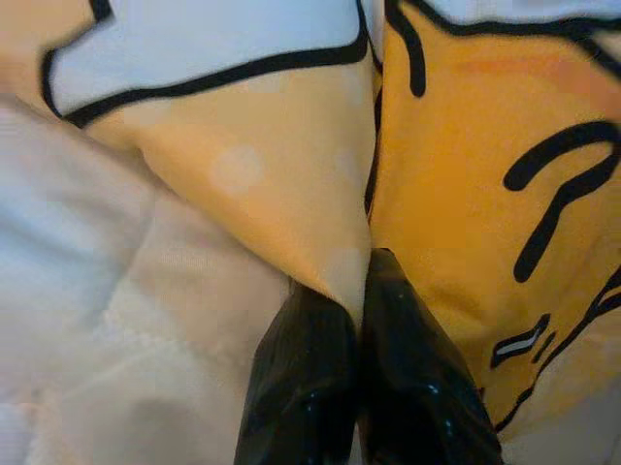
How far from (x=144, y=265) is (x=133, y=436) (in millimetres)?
36

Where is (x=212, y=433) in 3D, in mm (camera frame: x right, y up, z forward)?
(-23, -44, 86)

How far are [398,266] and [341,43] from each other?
0.168ft

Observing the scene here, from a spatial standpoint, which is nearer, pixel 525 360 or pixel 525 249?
pixel 525 249

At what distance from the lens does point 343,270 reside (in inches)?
2.80

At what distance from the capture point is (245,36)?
7.7cm

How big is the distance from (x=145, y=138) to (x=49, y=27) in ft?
0.09

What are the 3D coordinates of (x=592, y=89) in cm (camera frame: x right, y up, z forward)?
(6.6, 3.4, 9.3)

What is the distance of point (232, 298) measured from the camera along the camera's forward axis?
88 millimetres

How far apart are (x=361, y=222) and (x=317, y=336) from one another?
1.10 inches

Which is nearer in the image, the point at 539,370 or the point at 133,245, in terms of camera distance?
the point at 133,245

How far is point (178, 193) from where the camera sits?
0.08 metres

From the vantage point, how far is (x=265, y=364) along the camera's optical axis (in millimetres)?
63

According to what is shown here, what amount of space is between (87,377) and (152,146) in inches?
1.98

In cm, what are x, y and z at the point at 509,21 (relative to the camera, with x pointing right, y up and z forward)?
(4.8, 5.2, 9.6)

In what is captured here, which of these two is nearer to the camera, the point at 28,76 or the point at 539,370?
the point at 28,76

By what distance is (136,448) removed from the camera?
82 mm

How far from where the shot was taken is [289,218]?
0.229ft

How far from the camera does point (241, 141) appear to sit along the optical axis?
7.2 cm

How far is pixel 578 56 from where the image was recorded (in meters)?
0.09

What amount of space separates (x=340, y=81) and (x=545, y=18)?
0.06 m
